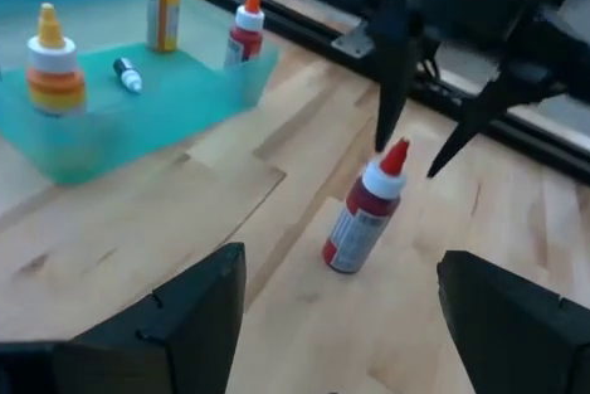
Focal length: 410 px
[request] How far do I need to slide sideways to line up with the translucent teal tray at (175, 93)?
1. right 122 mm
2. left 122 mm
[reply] 2
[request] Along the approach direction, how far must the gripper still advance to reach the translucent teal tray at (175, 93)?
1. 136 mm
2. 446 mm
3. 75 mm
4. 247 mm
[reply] 4
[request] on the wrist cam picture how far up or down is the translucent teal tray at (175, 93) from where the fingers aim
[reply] Up 17 mm.
